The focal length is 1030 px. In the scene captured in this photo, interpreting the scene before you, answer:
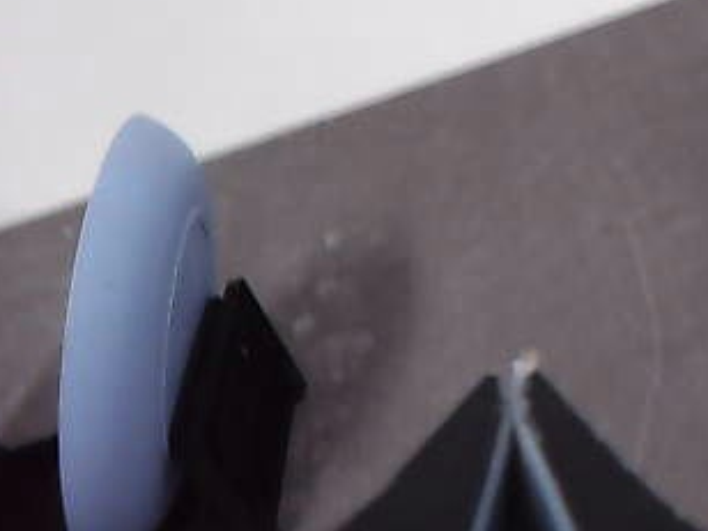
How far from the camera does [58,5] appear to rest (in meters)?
0.792

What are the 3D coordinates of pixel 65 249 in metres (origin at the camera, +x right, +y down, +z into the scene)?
(-0.211, -0.013, 0.819)

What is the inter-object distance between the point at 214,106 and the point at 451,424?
2.449 ft

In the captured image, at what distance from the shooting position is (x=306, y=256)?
2.223 ft

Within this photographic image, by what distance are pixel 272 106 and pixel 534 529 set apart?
74.9 centimetres

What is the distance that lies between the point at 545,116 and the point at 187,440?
0.371m

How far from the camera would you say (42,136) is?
856 millimetres

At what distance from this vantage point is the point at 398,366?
0.555 meters

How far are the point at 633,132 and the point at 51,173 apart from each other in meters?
0.476

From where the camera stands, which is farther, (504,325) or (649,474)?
(504,325)

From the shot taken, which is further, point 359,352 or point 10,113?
point 10,113

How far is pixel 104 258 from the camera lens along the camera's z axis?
1.303ft

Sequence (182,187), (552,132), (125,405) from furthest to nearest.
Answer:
(552,132)
(182,187)
(125,405)

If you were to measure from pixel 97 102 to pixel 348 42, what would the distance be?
19.9 cm

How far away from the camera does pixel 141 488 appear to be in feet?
1.413

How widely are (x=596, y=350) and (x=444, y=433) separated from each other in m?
0.406

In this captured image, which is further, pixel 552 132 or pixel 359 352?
pixel 552 132

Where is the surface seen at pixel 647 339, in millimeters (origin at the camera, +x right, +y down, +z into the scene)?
(142, 37, 492)

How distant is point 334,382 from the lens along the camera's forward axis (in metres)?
0.567

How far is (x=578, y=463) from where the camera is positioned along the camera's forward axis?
0.336 feet

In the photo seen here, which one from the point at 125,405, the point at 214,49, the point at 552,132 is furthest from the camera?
the point at 214,49

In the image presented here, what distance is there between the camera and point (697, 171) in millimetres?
581

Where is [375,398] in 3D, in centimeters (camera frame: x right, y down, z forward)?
(1.2, 6.8, 54.2)
